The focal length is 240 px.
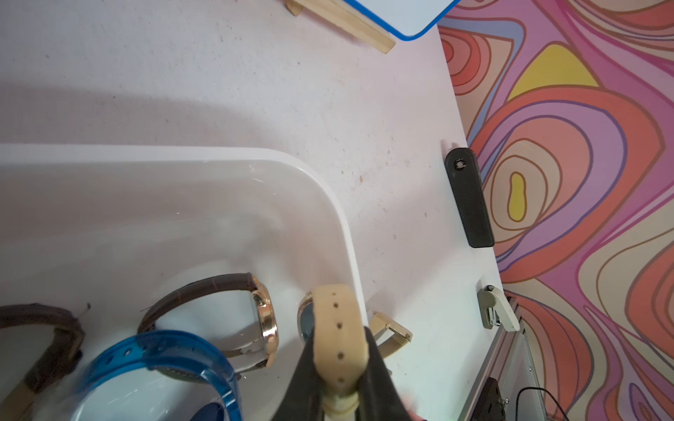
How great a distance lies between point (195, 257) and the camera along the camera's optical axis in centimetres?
14.1

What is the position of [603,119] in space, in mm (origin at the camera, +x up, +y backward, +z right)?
(125, -360, 408)

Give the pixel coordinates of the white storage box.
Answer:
(338,219)

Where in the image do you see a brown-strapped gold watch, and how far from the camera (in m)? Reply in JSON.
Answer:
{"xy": [262, 318], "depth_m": 0.143}

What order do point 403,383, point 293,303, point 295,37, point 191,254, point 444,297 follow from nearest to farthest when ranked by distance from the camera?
1. point 191,254
2. point 293,303
3. point 295,37
4. point 403,383
5. point 444,297

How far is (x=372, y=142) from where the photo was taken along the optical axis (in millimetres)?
268

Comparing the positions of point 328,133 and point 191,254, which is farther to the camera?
point 328,133

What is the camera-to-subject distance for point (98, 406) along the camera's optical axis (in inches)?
4.34

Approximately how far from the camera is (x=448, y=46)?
1.608ft

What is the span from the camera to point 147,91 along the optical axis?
0.454 feet

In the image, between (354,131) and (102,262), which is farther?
(354,131)

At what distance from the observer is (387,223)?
0.266 metres

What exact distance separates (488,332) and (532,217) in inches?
8.87

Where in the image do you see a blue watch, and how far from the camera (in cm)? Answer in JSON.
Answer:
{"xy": [164, 349], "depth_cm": 10.4}

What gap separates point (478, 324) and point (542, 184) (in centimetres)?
26.9

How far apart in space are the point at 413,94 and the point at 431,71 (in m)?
0.088

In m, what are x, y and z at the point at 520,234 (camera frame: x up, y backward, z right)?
(-0.052, -0.480, 0.372)

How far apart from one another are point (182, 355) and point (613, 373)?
0.695 meters

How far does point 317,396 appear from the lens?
0.064m

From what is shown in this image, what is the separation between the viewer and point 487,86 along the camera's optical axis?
45.8cm
